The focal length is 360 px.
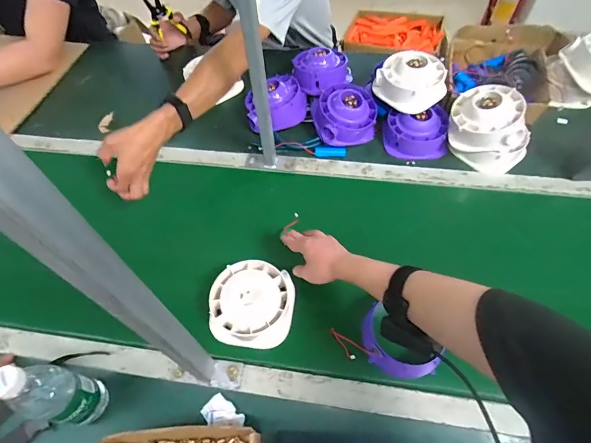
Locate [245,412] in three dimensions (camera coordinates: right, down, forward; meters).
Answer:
(-0.073, 0.276, 0.519)

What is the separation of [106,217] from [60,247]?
631 mm

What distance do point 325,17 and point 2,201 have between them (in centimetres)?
111.2

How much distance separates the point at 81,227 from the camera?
0.228 m

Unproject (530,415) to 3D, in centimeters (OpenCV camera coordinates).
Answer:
(19.8, 16.4, 30.2)

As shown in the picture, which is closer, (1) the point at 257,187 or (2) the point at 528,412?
(2) the point at 528,412

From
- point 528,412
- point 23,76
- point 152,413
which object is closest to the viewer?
point 528,412

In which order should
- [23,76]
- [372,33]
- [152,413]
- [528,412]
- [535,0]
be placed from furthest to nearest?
[535,0], [372,33], [23,76], [152,413], [528,412]

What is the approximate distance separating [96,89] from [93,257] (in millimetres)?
887

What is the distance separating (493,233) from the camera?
80.7 cm

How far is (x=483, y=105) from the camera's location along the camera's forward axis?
0.681 meters

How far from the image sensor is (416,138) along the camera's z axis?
733 millimetres

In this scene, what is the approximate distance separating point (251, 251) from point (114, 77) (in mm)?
644

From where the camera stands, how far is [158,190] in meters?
0.805

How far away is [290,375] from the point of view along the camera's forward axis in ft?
1.800

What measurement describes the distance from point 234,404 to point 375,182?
1.596ft

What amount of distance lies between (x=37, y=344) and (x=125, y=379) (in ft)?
0.510

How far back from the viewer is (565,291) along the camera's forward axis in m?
0.822

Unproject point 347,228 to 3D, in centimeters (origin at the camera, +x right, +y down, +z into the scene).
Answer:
(11.6, 1.6, 80.0)

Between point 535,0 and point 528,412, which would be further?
point 535,0

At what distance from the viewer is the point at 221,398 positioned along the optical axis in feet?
1.750

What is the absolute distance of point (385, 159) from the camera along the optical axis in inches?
30.79

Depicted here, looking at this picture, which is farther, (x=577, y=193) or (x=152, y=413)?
(x=577, y=193)
